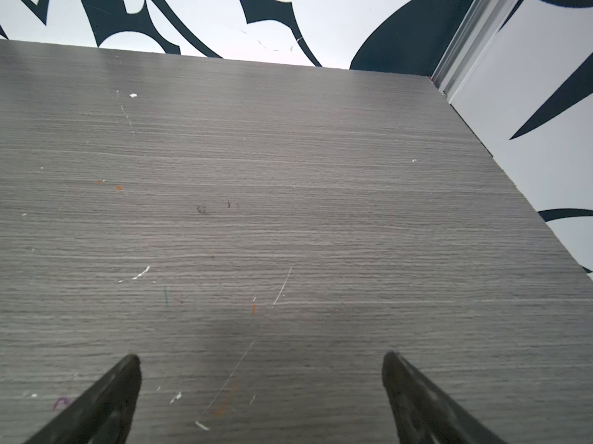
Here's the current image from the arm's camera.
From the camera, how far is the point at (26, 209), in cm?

I'd estimate 16.1 cm.

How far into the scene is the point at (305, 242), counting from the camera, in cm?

The depth is 19.2 cm.

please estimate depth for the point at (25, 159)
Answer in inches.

Somewhere near 7.3 in.

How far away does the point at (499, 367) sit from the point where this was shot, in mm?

The point at (499, 367) sits about 167 mm away.

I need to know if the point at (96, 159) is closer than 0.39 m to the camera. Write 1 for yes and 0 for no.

1

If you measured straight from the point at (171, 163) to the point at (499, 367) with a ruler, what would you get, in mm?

Around 274 mm.

